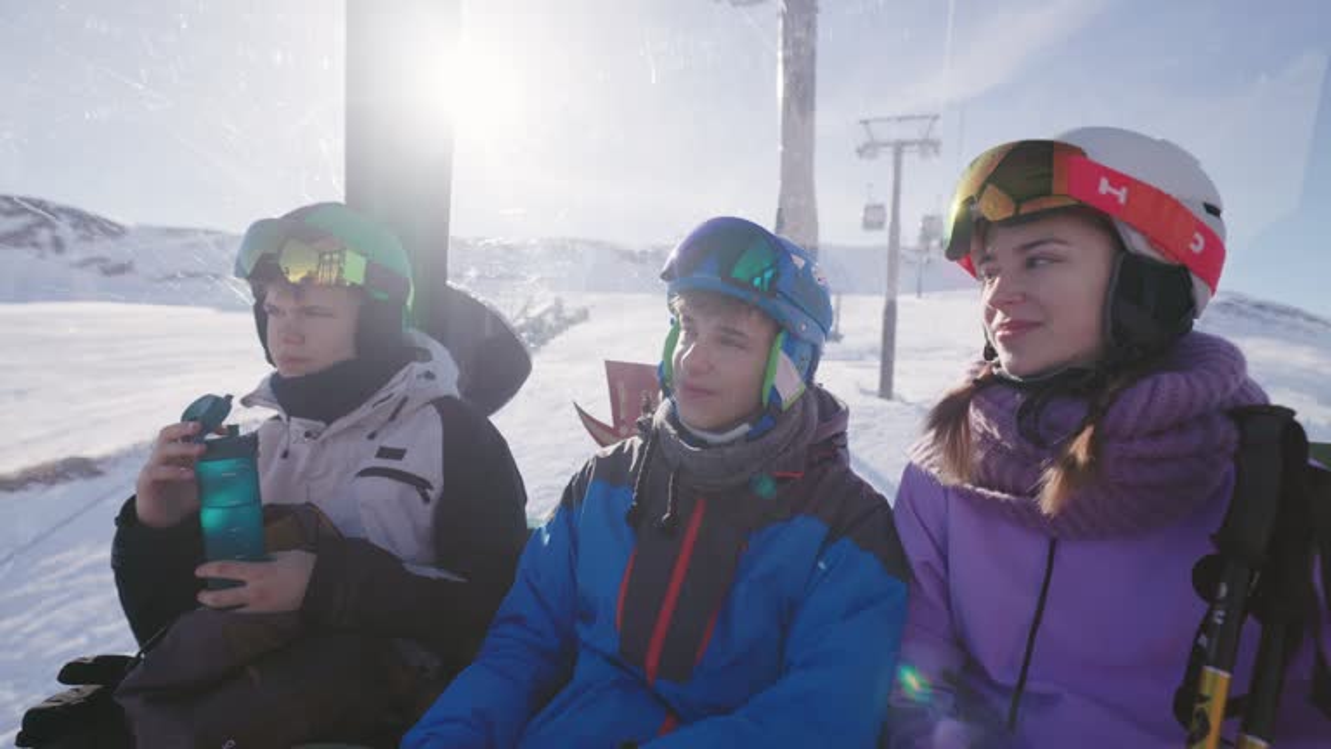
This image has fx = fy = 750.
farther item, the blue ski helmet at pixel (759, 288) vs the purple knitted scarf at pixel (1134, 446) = the blue ski helmet
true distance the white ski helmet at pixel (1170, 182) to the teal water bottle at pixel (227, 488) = 109 cm
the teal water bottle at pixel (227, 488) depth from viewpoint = 83 cm
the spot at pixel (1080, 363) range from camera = 83 cm
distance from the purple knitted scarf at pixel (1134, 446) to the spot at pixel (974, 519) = 19 cm
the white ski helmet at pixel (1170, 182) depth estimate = 83 cm
